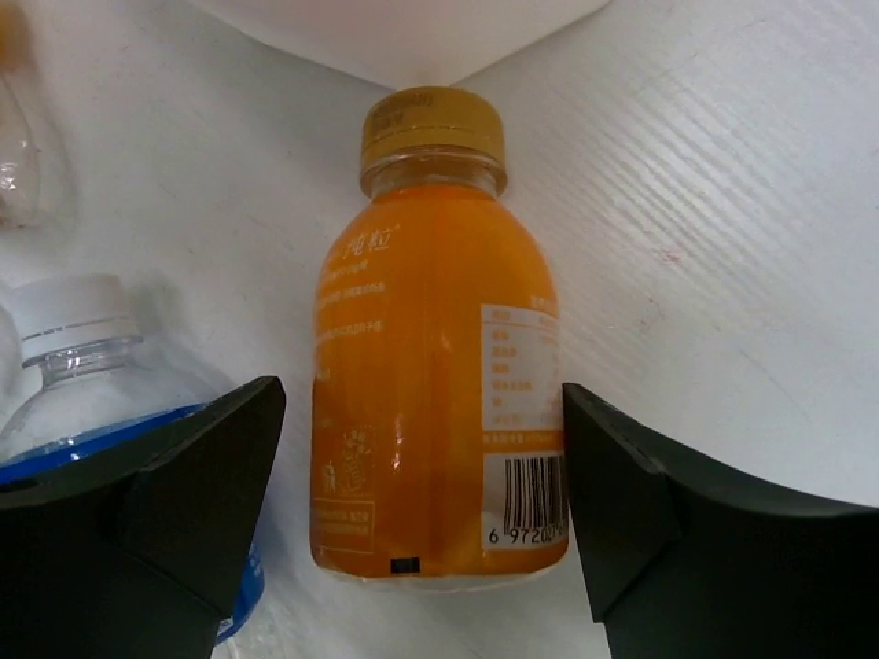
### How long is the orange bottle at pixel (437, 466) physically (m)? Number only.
0.113

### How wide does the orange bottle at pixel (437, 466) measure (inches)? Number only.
2.2

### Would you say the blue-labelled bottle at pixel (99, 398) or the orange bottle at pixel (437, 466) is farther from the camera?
blue-labelled bottle

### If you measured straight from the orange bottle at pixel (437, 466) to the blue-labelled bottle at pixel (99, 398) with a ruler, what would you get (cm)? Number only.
10.9

